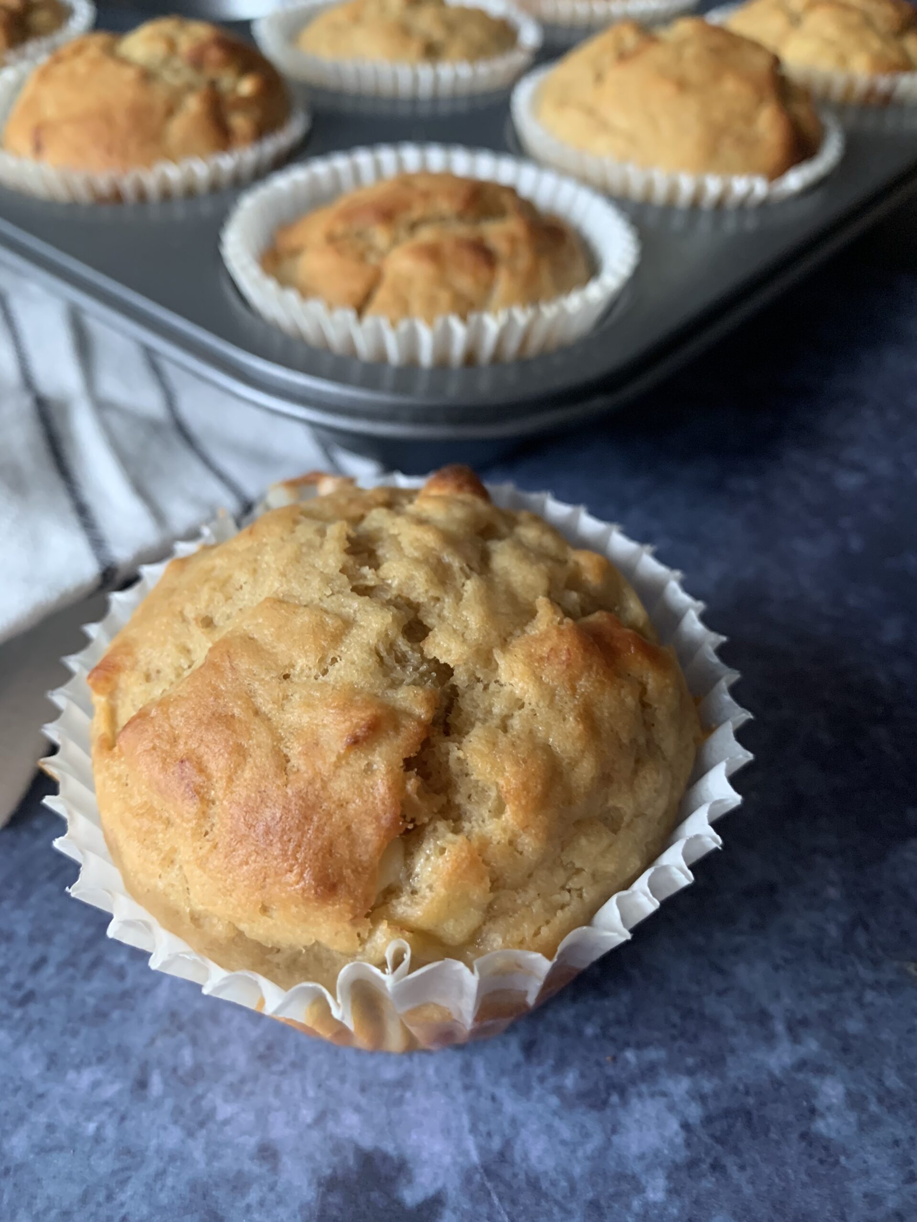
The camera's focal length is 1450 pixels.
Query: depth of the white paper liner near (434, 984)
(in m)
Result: 0.148 metres
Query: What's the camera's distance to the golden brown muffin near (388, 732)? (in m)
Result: 0.152 metres
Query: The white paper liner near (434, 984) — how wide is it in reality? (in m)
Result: 0.075 metres
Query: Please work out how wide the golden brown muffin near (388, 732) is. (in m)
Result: 0.064 metres
